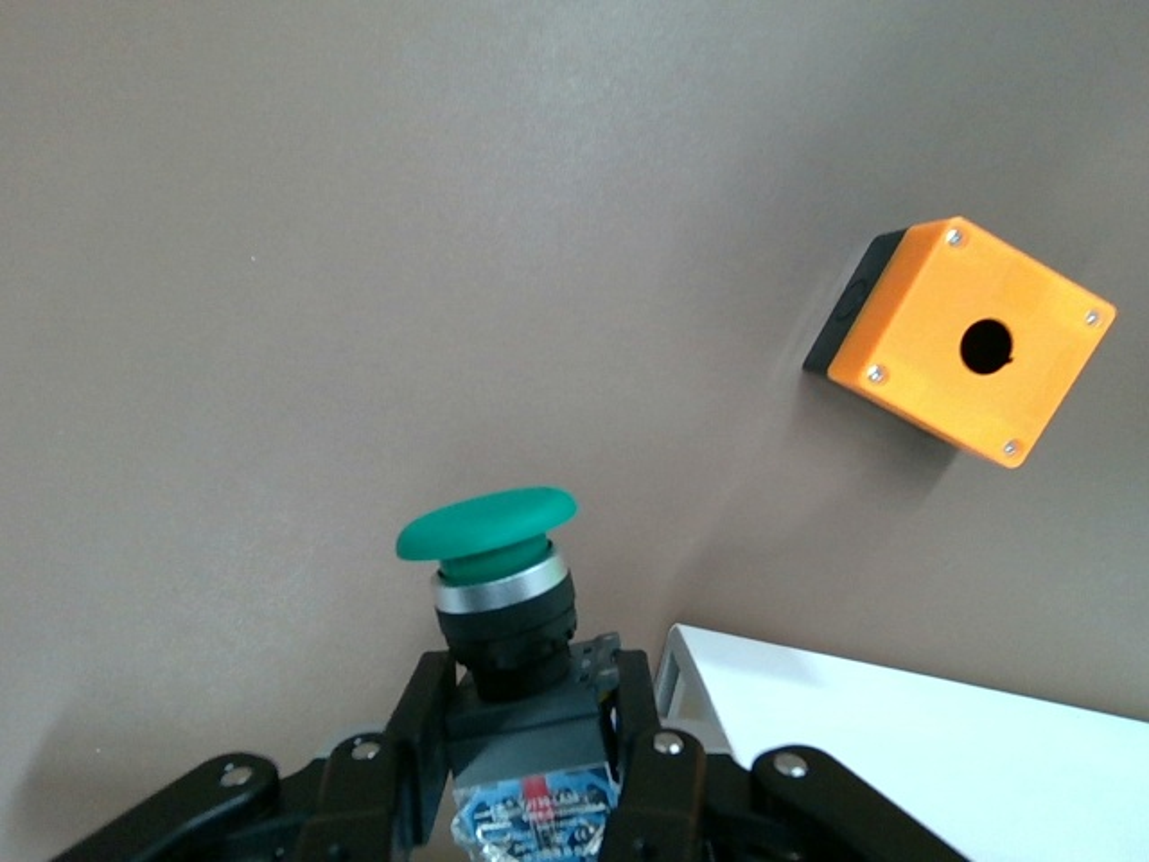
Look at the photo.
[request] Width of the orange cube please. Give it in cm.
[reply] 9.6 cm
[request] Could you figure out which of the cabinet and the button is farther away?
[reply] The cabinet
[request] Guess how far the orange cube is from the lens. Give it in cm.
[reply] 26.8 cm
